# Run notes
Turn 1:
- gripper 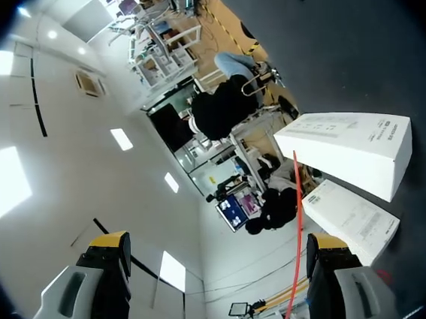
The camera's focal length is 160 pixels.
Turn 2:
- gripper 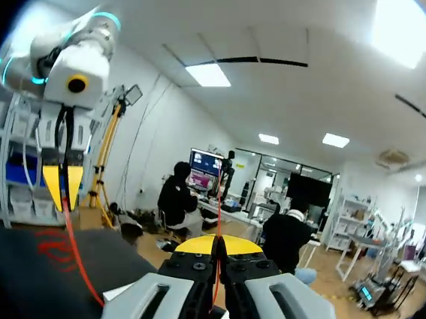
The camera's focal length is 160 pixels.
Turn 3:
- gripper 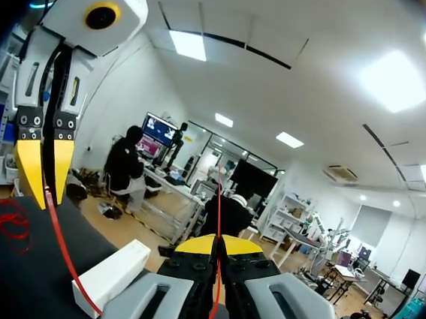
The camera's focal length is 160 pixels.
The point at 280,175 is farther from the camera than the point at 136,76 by 240.3 centimeters.
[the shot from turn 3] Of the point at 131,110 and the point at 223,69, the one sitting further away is the point at 131,110.
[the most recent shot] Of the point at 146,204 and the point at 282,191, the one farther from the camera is the point at 282,191.
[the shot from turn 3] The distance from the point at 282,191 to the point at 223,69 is 379.1 centimeters.
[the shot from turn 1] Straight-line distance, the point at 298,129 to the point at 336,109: 9.4 centimeters.
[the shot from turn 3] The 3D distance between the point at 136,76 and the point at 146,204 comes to 235.6 centimeters.
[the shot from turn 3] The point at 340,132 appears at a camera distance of 191.1 centimeters.
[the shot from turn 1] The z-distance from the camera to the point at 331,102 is 23.3 centimeters.
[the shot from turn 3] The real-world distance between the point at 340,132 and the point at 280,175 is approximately 313.3 centimeters.
